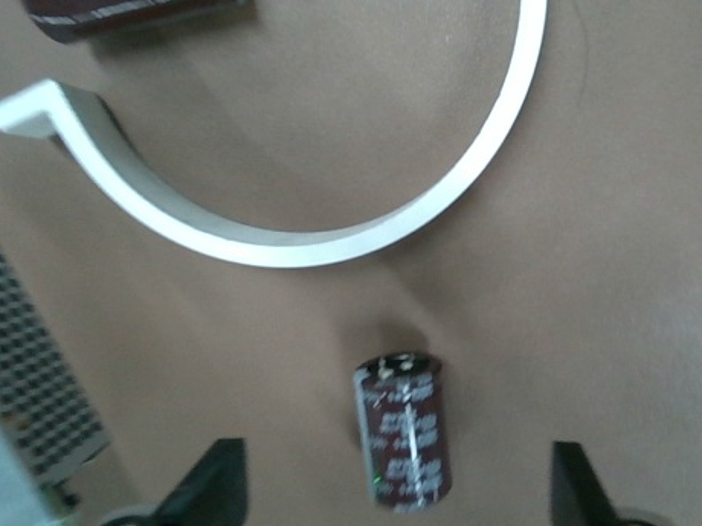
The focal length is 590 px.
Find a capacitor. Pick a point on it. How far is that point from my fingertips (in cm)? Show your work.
Where the fingertips would meet: pixel (398, 479), depth ~ 16.4 cm
Capacitor: pixel (403, 430), depth ~ 19.3 cm
Ahead = object depth - fingertip depth = 19.3 - 16.4 = 2.9 cm
Right of the fingertips ~ 0.0 cm
Down from the fingertips ~ -0.5 cm
Straight-line distance = sqrt(ahead**2 + right**2 + down**2) = sqrt(2.9**2 + 0.0**2 + (-0.5)**2) = 2.9 cm
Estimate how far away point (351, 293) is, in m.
0.21
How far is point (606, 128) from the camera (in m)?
0.19
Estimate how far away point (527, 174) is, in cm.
19.7
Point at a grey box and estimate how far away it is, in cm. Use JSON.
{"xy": [9, 342], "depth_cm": 21.0}
